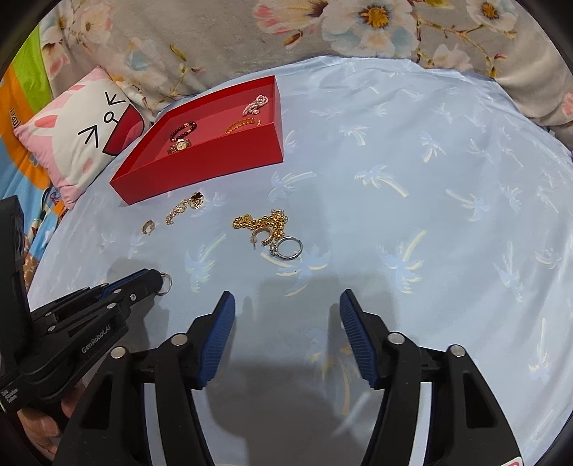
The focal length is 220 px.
From the lens, the point at 412,109 is about 25 cm away.
From the lens, the point at 206,329 is about 8 cm away.
From the lens, the point at 310,359 is about 12 cm away.
From the lens, the point at 210,324 is about 9 cm away.
From the lens, the point at 158,166 is about 22 cm away.
From the lens, the point at 187,266 is about 18 cm away.
The camera is separated from the point at 451,192 by 17 cm.
Going straight from the point at 412,109 to the point at 310,359 covers 35 cm.
